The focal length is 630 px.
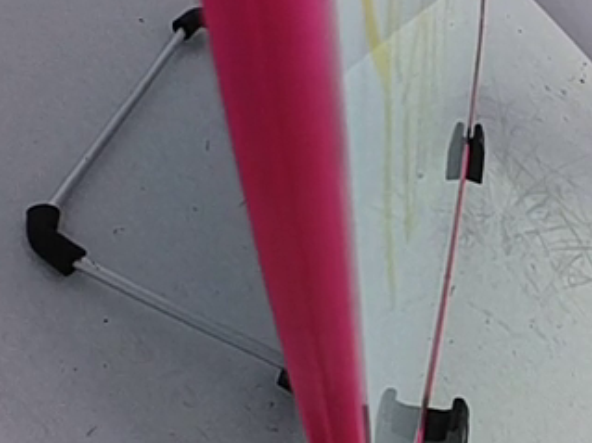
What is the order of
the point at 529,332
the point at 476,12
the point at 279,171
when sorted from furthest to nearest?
the point at 476,12 > the point at 529,332 > the point at 279,171

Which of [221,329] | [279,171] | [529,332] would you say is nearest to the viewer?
[279,171]

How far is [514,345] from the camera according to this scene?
29.1 centimetres

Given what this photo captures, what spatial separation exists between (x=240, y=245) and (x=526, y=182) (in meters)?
0.221

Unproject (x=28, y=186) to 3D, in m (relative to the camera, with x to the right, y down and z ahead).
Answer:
(-0.094, -0.012, 0.209)

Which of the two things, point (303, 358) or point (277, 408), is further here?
point (277, 408)

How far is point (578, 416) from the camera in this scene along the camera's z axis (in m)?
0.285

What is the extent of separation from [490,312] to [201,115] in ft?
0.541

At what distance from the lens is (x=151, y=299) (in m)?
0.211

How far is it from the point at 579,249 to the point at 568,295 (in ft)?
0.160

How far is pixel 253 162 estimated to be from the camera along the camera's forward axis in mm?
44

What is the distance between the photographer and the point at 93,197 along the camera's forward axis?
0.221 m

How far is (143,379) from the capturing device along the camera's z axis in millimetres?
194

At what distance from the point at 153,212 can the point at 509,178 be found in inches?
9.27

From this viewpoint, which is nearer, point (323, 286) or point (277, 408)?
point (323, 286)

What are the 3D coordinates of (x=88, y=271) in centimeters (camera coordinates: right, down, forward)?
(-7.0, 1.7, 20.4)

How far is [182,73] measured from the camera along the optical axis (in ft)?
0.912

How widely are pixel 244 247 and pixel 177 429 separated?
0.078m

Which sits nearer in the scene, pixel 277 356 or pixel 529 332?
pixel 277 356

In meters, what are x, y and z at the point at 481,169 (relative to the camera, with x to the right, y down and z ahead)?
(0.107, -0.030, 0.353)

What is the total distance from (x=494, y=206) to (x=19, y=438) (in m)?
0.276

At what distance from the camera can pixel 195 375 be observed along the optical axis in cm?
20.4

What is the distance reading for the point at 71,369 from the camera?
0.183 metres
